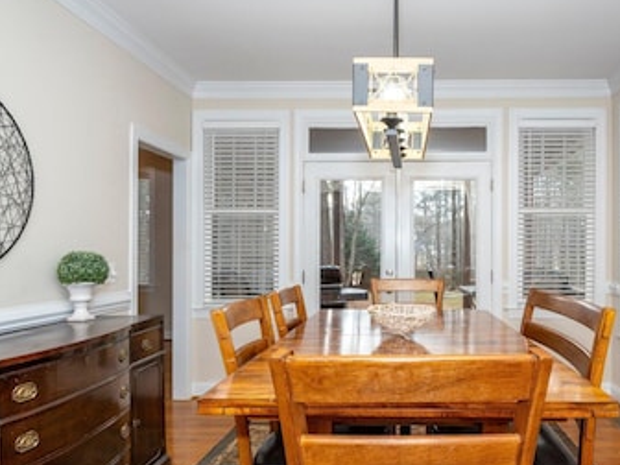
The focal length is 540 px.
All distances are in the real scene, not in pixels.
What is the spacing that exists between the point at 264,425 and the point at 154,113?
7.35ft

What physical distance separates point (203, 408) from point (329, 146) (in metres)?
3.40

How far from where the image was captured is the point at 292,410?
93 centimetres

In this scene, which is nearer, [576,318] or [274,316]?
[576,318]

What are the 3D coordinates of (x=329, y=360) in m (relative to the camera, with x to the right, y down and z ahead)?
(0.04, 0.21, 0.88)

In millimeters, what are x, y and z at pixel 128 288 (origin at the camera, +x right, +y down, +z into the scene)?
(-1103, 367, 3583)

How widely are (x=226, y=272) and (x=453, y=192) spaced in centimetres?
197

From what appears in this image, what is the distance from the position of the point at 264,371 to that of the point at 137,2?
8.30ft

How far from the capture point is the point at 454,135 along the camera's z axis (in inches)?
171

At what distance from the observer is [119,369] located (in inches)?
98.0

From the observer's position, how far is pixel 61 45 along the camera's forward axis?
305 centimetres

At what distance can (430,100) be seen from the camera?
1825mm

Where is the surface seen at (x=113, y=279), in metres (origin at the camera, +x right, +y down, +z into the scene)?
(-1.13, 0.29, 3.41)

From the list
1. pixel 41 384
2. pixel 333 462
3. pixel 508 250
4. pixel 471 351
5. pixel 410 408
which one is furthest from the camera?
pixel 508 250

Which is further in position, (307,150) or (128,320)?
(307,150)

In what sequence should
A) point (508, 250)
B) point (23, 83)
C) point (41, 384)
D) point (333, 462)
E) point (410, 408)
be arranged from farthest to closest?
point (508, 250)
point (23, 83)
point (41, 384)
point (410, 408)
point (333, 462)

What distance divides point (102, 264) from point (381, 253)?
2206 millimetres

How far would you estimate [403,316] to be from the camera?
1.90 meters

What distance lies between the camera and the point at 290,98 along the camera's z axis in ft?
14.8

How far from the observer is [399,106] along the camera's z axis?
1.84m

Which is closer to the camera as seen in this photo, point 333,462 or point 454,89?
point 333,462

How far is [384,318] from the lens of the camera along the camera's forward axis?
1913mm

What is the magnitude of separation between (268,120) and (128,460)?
2.84 meters
